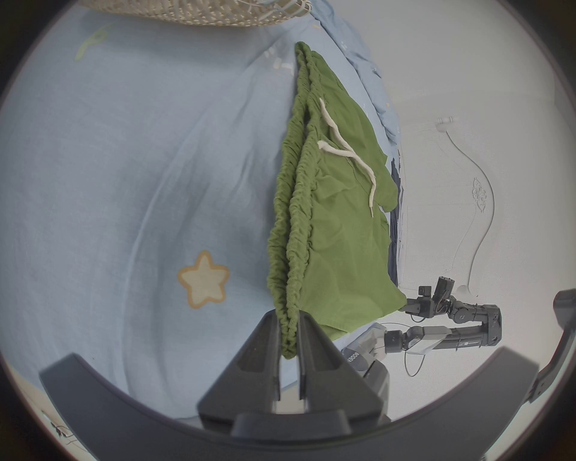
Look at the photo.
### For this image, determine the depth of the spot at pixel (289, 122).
13.9 cm

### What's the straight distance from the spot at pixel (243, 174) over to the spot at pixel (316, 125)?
9.9 cm

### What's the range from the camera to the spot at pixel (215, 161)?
9.9 cm

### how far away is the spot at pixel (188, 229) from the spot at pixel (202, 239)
1.2 cm

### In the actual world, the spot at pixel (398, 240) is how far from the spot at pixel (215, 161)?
98.0 cm

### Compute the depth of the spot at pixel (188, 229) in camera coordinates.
8.8 cm

